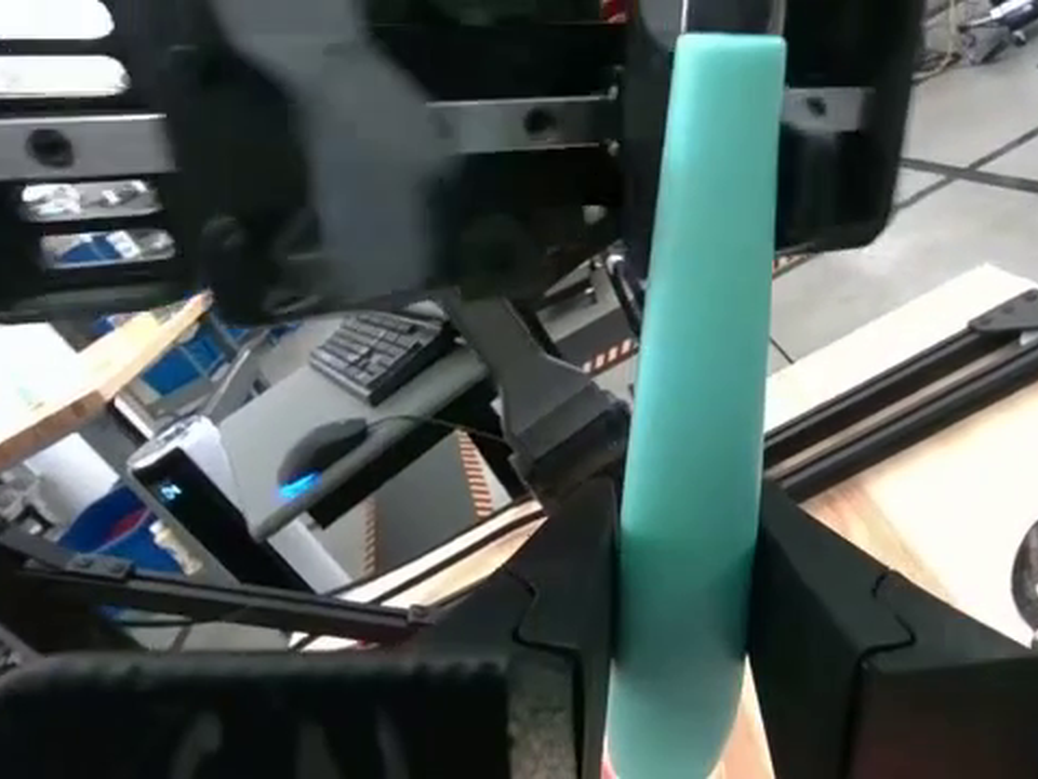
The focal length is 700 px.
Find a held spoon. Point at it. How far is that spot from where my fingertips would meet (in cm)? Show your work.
Where the fingertips would meet: at (678, 511), depth ≈ 10.9 cm
Held spoon: at (697, 325), depth ≈ 8.3 cm
Ahead = object depth - fingertip depth = 8.3 - 10.9 = -2.6 cm
Right of the fingertips ≈ 0.0 cm
Down from the fingertips ≈ -2.6 cm
Straight-line distance = sqrt(ahead^2 + right^2 + down^2) = sqrt((-2.6)^2 + 0.0^2 + (-2.6)^2) = 3.7 cm
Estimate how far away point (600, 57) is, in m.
0.138
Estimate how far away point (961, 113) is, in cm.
337.7
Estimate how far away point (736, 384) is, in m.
0.084
